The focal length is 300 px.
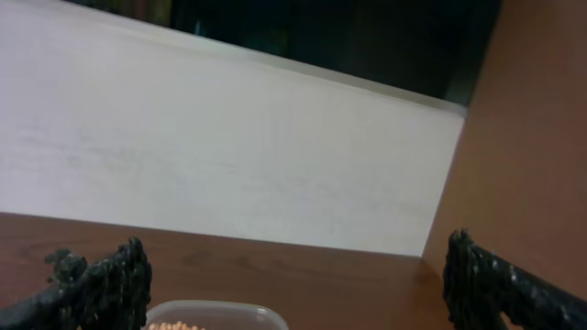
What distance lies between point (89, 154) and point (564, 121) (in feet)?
2.643

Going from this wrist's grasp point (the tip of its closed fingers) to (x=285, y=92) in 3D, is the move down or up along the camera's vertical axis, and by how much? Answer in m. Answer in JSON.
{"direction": "up", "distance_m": 0.171}

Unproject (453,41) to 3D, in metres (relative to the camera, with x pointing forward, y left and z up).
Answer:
(0.681, -0.376, 0.282)

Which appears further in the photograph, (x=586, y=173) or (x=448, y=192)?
(x=448, y=192)

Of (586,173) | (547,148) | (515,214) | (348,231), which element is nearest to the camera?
(586,173)

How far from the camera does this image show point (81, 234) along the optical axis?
1.760 ft

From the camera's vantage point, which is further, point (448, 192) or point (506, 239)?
point (448, 192)

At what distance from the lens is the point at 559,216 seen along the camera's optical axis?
460 millimetres

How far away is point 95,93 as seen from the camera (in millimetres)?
505

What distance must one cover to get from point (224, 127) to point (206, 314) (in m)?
0.331

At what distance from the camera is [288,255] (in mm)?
624

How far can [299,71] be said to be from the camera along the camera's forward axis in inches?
22.29

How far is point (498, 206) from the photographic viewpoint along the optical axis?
1.871 ft

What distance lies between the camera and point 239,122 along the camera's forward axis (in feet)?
1.858

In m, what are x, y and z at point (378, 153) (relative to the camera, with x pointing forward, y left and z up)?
(0.643, -0.189, 0.022)

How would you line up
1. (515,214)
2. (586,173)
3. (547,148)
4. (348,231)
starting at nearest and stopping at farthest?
(586,173) < (547,148) < (515,214) < (348,231)

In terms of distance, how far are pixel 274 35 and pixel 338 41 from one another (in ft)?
0.453

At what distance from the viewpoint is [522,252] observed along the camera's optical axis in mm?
509

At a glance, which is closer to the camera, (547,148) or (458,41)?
(547,148)

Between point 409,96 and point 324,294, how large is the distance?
0.433 meters

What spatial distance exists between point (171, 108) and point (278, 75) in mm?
205

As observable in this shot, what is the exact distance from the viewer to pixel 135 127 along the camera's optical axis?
533mm

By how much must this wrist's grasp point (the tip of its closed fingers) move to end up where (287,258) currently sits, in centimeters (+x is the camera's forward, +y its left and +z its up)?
(51.7, 0.6, -16.1)

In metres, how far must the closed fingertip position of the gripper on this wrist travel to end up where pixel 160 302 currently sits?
0.418

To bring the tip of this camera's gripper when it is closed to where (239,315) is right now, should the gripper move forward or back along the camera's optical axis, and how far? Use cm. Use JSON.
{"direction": "forward", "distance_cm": 25.2}

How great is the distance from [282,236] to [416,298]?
0.295 meters

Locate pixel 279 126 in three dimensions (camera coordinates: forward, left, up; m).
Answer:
(0.584, 0.022, 0.072)
